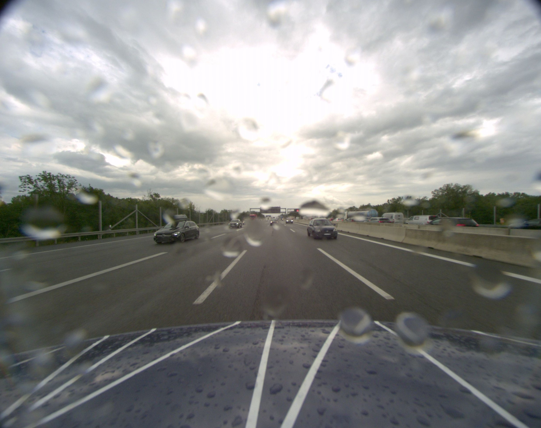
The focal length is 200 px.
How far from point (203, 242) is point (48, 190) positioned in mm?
67277

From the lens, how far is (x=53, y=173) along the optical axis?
5142cm

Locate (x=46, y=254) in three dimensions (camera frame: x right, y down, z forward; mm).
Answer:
(-12687, 2298, 11501)

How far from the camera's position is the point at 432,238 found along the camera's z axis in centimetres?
872

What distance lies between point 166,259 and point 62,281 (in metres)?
3.13

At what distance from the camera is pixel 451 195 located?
72023mm

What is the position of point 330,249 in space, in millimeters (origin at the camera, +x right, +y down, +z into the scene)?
(3066, 1801, 10140)

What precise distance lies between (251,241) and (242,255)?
5188 mm

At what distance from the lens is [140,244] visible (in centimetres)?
1459

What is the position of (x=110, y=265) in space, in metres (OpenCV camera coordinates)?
(-6.14, 1.99, 7.76)

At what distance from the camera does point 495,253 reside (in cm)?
615

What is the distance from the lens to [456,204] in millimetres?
74516

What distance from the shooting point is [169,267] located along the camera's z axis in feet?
23.3

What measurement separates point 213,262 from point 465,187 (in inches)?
3970

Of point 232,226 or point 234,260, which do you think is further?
point 232,226

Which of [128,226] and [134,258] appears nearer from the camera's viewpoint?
[134,258]

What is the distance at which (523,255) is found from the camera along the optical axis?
17.8ft

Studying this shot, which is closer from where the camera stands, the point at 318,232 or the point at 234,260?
the point at 234,260

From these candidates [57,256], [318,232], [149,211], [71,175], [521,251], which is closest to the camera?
[521,251]

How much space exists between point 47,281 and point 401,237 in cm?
1462

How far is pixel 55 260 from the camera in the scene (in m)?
9.26

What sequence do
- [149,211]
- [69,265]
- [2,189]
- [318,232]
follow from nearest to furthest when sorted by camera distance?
[69,265] → [318,232] → [2,189] → [149,211]

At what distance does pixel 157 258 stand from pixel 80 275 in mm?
2720
